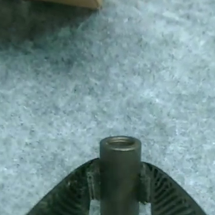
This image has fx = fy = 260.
Input: is the spot at 108,0 behind the black sleeve located at 119,178 depth-wise
(Y/N)
Output: Y
Input: is the spot at 98,181 behind the spot at 54,162 depth-wise
(Y/N)
Output: N
Input: is the spot at 160,207 behind the spot at 42,119 depth-wise
(Y/N)
Output: N
